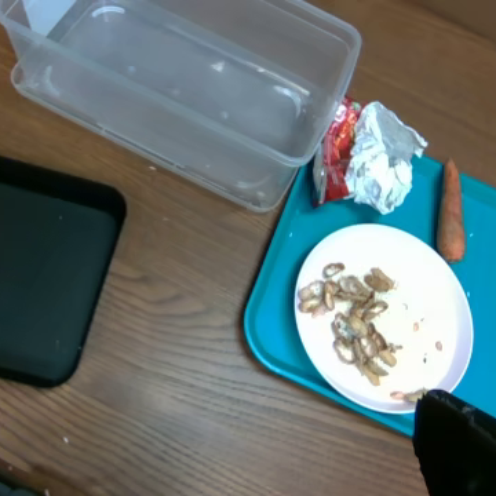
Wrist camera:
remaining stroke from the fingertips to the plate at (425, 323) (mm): 301
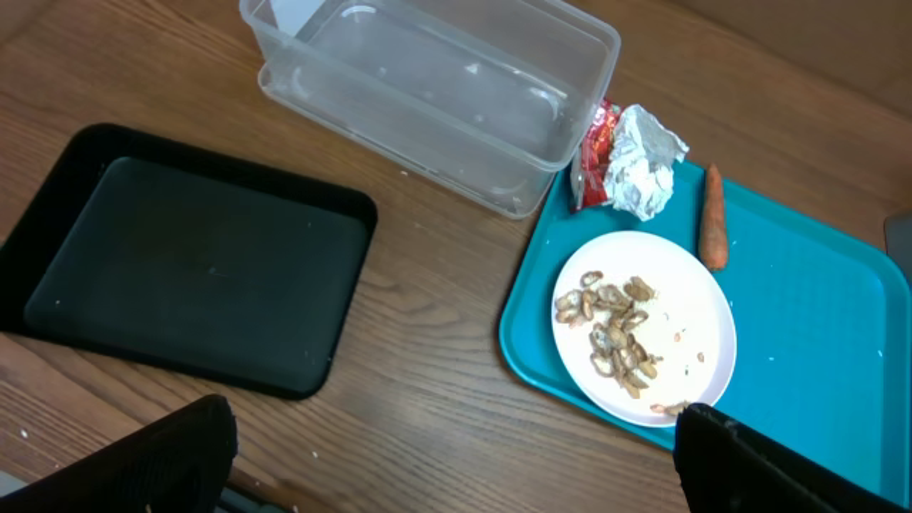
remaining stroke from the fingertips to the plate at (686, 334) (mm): 301
